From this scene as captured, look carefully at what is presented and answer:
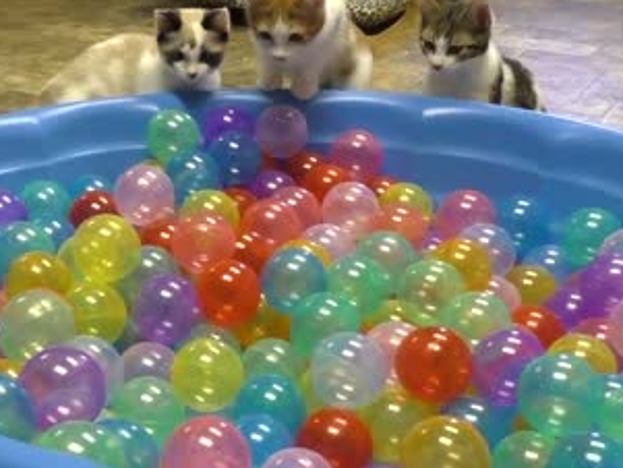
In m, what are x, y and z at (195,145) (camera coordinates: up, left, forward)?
(0.14, 0.19, 1.82)

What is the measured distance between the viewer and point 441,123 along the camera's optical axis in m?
1.88

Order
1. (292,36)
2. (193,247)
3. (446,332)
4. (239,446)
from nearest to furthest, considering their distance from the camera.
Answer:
(239,446), (446,332), (193,247), (292,36)

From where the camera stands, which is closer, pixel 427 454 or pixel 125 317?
pixel 427 454

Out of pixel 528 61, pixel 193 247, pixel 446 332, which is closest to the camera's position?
pixel 446 332

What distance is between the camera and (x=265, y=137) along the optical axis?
1.89 metres

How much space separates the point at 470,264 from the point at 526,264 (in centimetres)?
16

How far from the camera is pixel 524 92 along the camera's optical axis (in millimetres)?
2097

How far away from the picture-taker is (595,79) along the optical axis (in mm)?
2802

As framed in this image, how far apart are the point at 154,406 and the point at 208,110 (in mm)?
842

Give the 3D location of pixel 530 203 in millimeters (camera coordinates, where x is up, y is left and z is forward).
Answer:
(46, -337, 1780)

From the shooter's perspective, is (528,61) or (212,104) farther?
(528,61)

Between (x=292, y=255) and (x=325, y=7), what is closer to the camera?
(x=292, y=255)

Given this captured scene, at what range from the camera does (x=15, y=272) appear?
1.43 metres

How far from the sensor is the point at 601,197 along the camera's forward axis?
5.82 ft

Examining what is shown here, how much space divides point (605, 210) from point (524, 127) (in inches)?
7.3

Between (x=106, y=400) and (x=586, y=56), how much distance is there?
2.16 meters

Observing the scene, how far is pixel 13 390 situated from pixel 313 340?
429 mm

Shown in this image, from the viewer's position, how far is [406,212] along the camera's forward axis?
1709mm

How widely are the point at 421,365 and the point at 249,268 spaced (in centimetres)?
35

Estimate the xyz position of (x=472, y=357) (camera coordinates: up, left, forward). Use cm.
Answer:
(-14, -18, 128)

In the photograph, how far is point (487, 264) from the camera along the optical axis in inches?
61.5

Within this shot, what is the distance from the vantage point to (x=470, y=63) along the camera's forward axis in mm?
1932
